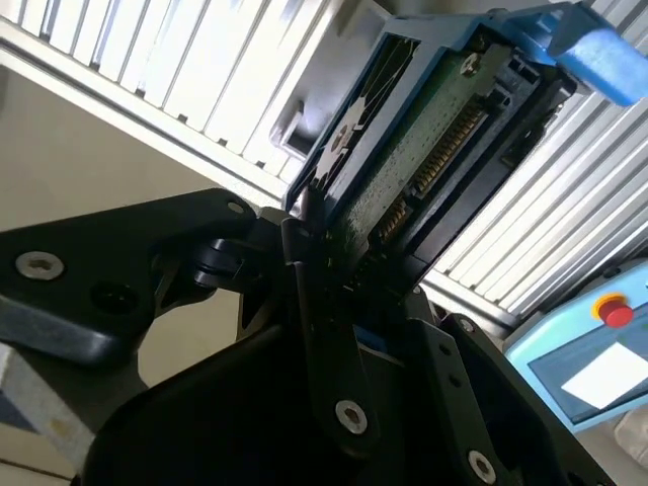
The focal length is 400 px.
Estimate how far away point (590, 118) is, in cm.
36.3
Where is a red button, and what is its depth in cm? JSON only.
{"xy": [615, 313], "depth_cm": 41.3}
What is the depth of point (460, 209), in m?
0.105
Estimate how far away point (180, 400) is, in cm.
6.5
